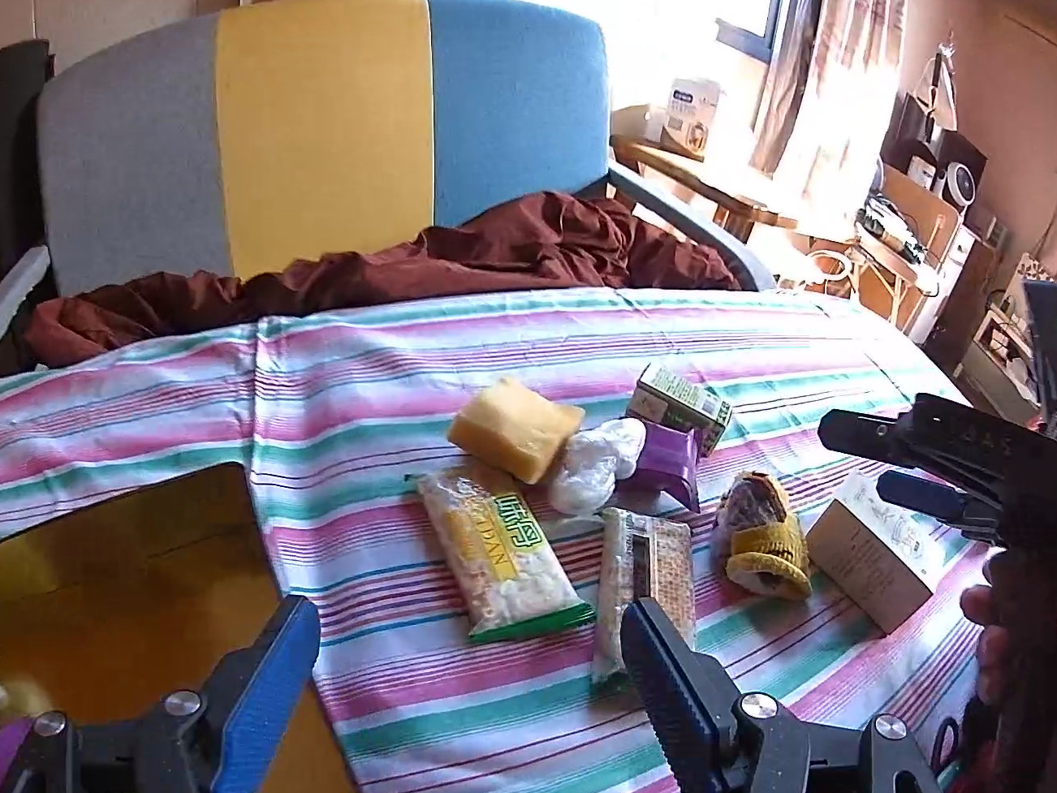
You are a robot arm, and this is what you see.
Query: Given the yellow sponge block at [510, 425], is the gold tray at [113, 605] left or right of it in the image?
Result: left
Query: I need the white box at [866, 543] at the yellow sponge block at [510, 425]. Do I move it left or right in the picture?
Result: left
Query: Which way, left or right, should the snack packet at [510, 575] be dragged across the image to reach the gold tray at [113, 605]?
Result: left
